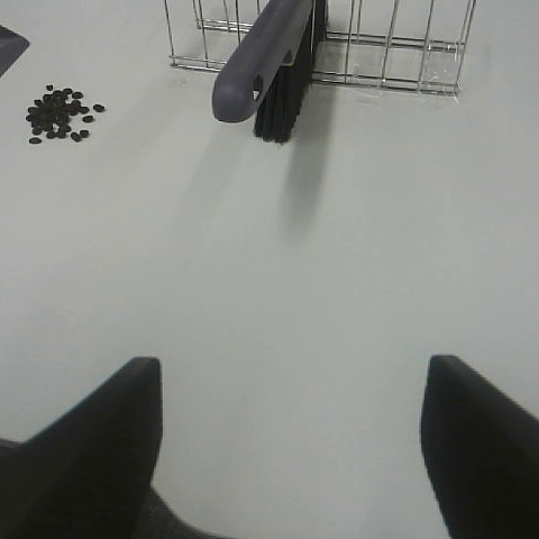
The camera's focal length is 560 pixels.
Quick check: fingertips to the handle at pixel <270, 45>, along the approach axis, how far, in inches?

Estimated 12.3 inches.

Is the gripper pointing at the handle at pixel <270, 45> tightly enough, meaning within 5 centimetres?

nope

